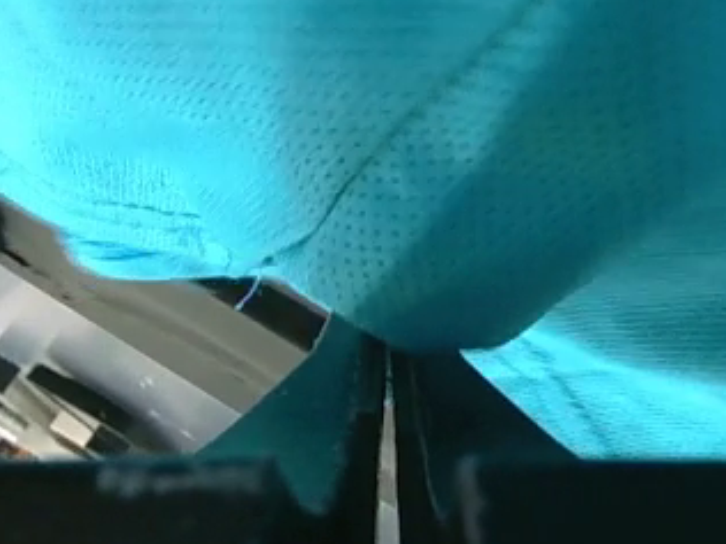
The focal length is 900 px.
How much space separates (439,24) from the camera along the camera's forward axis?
7.6cm

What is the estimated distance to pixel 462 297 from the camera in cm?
9.5

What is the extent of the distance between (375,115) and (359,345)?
38 millimetres

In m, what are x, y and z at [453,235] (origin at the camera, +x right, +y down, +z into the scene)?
(0.009, -0.004, 0.088)

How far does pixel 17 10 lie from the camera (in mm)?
102

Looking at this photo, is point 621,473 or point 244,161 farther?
point 244,161

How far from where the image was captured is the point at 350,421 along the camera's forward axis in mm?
89

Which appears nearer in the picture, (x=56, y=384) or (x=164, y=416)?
(x=164, y=416)

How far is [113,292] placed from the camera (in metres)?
0.304

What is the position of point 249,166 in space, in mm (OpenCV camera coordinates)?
(-12, -12, 97)

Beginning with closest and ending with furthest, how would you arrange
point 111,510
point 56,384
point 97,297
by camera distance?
point 111,510 → point 97,297 → point 56,384

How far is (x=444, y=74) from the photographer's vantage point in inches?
3.09

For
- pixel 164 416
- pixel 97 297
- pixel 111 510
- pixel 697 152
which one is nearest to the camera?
pixel 111 510

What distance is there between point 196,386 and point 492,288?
286mm

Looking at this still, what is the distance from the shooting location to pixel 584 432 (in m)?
0.158

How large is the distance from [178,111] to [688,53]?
0.053m

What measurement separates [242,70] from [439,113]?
0.021 m

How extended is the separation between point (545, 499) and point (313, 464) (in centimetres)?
4.7

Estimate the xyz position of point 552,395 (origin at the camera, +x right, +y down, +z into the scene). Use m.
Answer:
(0.032, 0.021, 0.155)

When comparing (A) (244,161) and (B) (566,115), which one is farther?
(A) (244,161)

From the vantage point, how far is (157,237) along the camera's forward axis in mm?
123

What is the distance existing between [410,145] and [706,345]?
49mm

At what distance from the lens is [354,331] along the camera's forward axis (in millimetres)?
117
